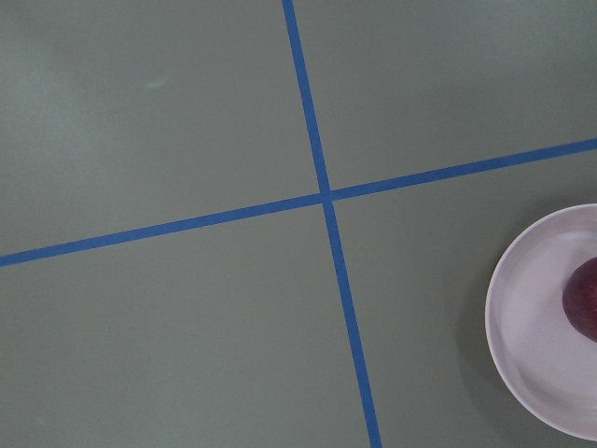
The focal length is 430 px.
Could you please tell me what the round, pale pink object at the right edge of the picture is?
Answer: A plate or shallow bowl
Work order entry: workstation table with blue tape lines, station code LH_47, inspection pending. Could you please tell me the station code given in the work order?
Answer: LH_47
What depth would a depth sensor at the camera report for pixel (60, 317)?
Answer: 417 mm
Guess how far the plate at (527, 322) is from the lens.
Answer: 390 mm
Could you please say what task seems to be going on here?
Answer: The robot may be about to pick up or place the dark red item on the pink dish.
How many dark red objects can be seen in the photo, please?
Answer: Just one
